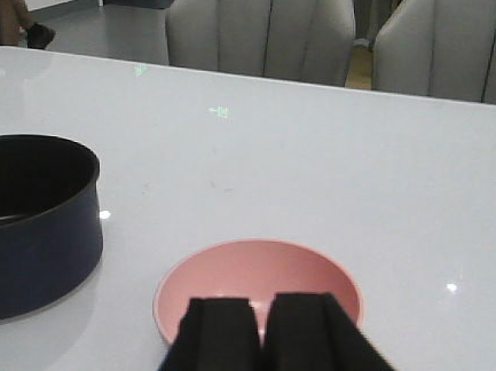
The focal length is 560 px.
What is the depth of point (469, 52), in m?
1.269
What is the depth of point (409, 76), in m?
1.265
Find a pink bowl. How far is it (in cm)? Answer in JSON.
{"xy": [248, 268], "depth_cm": 42.9}
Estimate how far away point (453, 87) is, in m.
1.293
